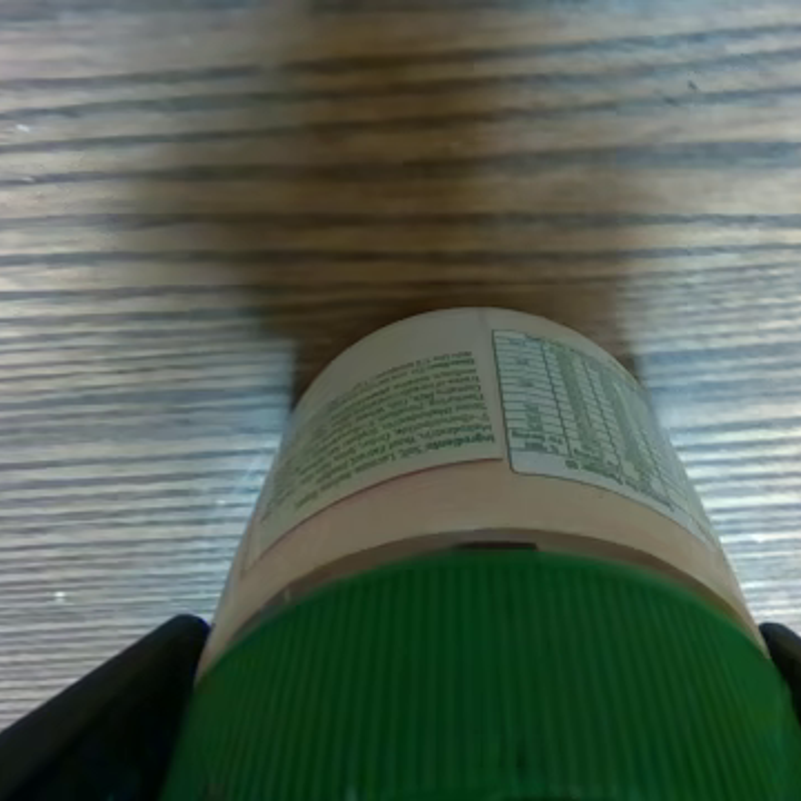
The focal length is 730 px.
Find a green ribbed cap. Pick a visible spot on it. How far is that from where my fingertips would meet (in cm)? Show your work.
Where the fingertips would meet: at (469, 658), depth ≈ 9.5 cm
Green ribbed cap: at (477, 675), depth ≈ 6.0 cm
Ahead = object depth − fingertip depth = 6.0 − 9.5 = -3.5 cm
Right of the fingertips ≈ 0.1 cm
Down from the fingertips ≈ -1.1 cm
Distance = √(ahead² + right² + down²) = √((-3.5)² + 0.1² + (-1.1)²) = 3.7 cm
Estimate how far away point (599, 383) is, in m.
0.11
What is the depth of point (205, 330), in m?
0.12
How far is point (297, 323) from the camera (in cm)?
12.0
